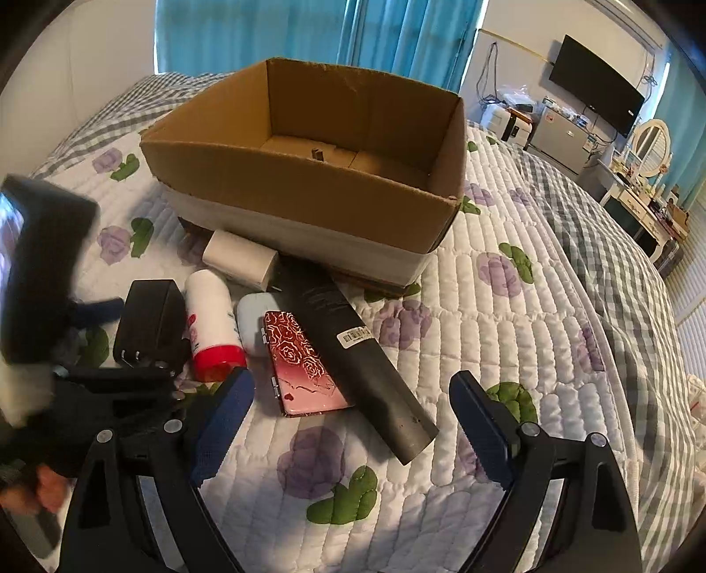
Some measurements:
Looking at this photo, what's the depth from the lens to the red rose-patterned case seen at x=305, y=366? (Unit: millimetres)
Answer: 152mm
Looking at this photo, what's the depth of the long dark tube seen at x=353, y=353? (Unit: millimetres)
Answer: 157mm
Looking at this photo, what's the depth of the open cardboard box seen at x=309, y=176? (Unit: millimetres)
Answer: 124mm
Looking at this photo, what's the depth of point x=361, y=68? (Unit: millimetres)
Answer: 200mm
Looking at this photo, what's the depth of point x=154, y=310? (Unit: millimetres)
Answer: 141mm
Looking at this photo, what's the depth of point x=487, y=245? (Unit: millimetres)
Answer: 227mm
